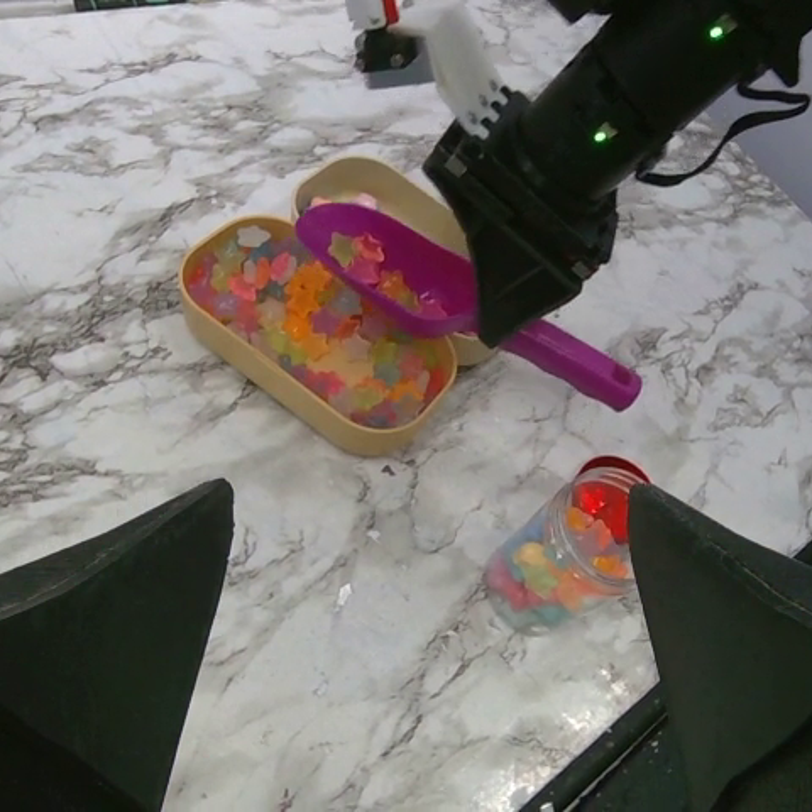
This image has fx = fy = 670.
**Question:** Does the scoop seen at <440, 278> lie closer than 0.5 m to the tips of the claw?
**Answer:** Yes.

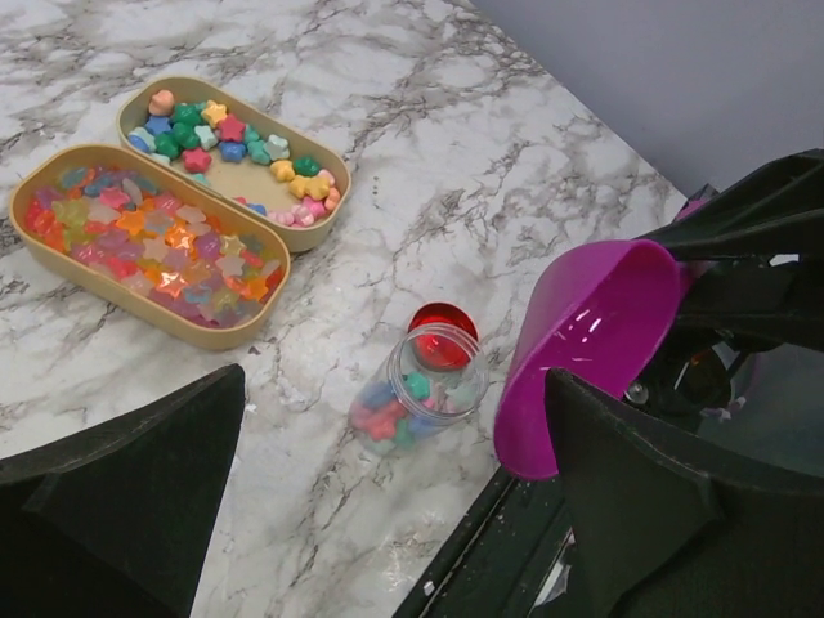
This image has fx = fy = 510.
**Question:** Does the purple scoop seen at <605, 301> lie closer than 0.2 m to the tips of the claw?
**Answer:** Yes.

